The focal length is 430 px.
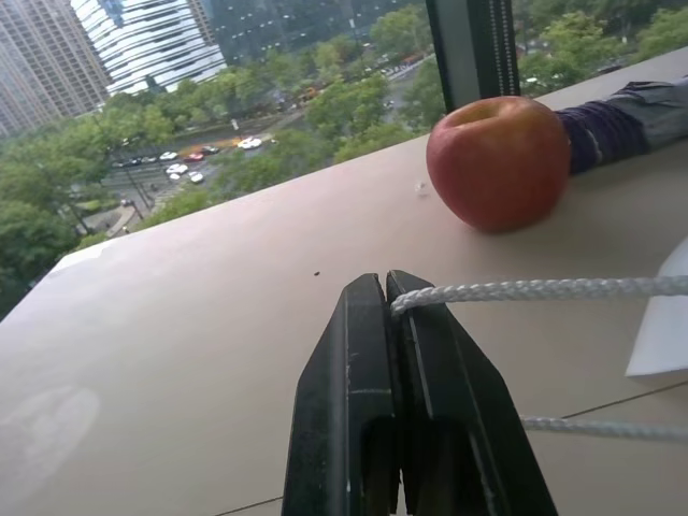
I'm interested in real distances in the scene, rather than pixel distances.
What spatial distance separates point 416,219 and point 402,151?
183mm

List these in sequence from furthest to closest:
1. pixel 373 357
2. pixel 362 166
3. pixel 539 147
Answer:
pixel 362 166
pixel 539 147
pixel 373 357

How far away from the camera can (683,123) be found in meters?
0.298

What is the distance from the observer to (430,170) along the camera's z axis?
286 mm

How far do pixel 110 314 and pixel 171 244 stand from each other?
0.117 m

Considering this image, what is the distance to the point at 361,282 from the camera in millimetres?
86

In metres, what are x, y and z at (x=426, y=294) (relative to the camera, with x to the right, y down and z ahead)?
(0.014, 0.006, 0.074)

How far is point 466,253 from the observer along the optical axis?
0.270 meters

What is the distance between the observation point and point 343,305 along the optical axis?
3.07 inches

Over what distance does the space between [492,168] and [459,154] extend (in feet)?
0.072

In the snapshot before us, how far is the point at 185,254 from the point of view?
0.429 m

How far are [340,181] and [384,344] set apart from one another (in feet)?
1.330

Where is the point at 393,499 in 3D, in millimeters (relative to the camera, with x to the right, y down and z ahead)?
(8, 37, 65)

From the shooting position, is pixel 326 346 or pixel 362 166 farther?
pixel 362 166

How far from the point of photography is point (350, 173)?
0.469 meters

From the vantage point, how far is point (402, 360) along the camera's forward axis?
2.65 inches

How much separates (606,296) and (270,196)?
0.449 m

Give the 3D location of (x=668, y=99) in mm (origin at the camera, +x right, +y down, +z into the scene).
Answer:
(234, -119, 301)

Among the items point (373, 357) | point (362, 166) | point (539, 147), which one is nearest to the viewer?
point (373, 357)

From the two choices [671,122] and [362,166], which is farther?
[362,166]

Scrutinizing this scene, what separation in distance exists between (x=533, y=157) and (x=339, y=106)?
0.845 meters

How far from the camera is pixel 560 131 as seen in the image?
0.848 ft

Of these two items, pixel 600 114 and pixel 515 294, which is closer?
pixel 515 294
